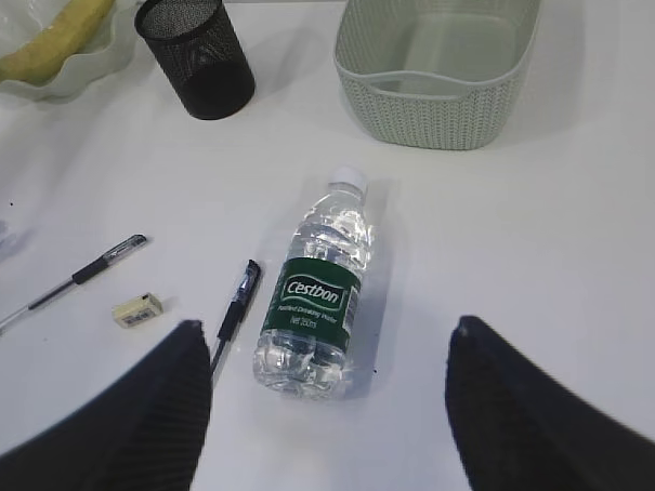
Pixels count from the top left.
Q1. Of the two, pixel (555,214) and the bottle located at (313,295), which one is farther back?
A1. Pixel (555,214).

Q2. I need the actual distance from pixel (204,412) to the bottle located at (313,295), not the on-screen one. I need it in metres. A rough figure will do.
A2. 0.24 m.

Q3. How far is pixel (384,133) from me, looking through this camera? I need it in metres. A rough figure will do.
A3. 0.46 m.

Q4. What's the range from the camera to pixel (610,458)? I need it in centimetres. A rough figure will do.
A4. 7 cm.

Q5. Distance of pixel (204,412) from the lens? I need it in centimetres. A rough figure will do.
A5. 11 cm.

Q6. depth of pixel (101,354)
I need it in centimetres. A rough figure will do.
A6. 43 cm.

